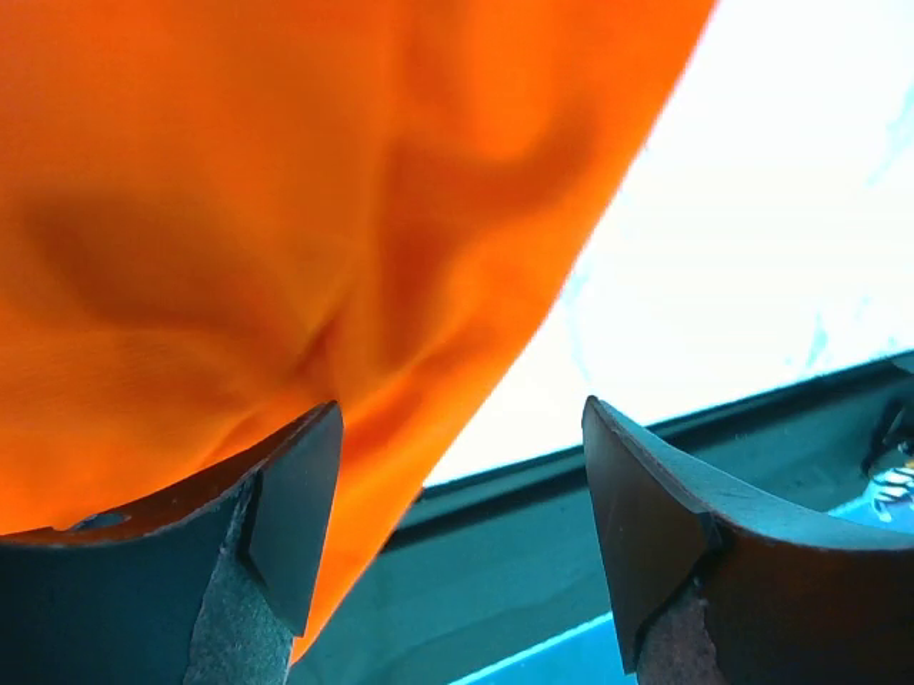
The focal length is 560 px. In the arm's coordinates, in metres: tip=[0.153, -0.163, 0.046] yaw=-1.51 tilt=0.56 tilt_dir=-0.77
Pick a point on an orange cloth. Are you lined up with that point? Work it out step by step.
Orange cloth: at (277, 207)
Going straight down, the gripper lands at: (419, 363)
Gap right in the image ≈ -0.034 m
Gap up in the image ≈ 0.051 m
Image right, in the arm's axes = (cos(yaw), sin(yaw)) = (cos(-1.51), sin(-1.51)) = (0.061, -0.998)
Image up, in the arm's axes = (-sin(yaw), cos(yaw)) = (0.998, 0.061)
Move = gap right × image right + gap up × image up = -0.034 × (0.061, -0.998) + 0.051 × (0.998, 0.061) = (0.049, 0.037) m
Goal = tip + move = (0.153, -0.163) + (0.049, 0.037) = (0.202, -0.126) m
Length of the move = √(0.049² + 0.037²) = 0.061 m
Lined up (within 0.02 m)? 0.061 ≥ 0.02, so no
